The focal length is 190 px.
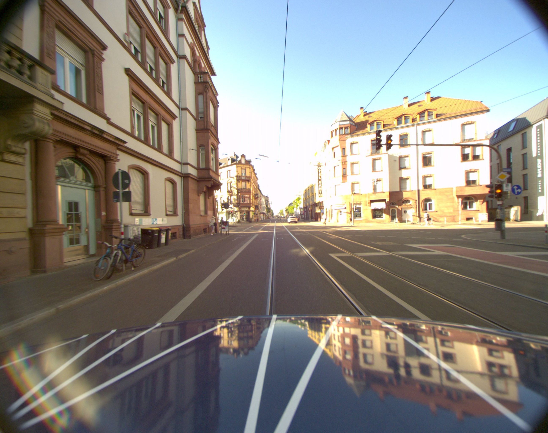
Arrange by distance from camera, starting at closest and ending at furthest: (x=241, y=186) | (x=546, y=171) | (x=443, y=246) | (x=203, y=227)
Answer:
(x=443, y=246), (x=203, y=227), (x=546, y=171), (x=241, y=186)

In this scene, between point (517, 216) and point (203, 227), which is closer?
point (203, 227)

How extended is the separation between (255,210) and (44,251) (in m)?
58.8

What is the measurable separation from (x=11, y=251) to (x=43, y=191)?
1.73m

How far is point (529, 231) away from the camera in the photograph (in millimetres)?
16383

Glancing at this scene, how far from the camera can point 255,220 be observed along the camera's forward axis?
206 ft

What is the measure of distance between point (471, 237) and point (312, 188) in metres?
45.3

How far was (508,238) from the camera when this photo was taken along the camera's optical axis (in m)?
12.1

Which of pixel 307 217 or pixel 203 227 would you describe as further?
pixel 307 217

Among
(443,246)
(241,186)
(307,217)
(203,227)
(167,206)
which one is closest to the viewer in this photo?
(443,246)

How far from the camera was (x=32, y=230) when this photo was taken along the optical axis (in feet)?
17.6

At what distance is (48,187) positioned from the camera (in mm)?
5565

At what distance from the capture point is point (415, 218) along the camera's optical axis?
3055cm

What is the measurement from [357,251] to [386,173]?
92.7ft

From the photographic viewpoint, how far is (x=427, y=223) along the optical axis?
24751 millimetres

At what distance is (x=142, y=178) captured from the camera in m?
10.2

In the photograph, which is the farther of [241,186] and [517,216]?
[241,186]

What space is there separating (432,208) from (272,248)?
32.1 meters

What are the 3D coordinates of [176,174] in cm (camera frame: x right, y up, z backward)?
(-673, 298, -1312)

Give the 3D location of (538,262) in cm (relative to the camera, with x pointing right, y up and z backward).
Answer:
(880, -148, -643)

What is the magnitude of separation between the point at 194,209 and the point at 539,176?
43.1 meters

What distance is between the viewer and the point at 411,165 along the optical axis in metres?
30.6

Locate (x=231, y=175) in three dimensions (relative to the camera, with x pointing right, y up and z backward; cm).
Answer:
(-1215, 1212, -5396)
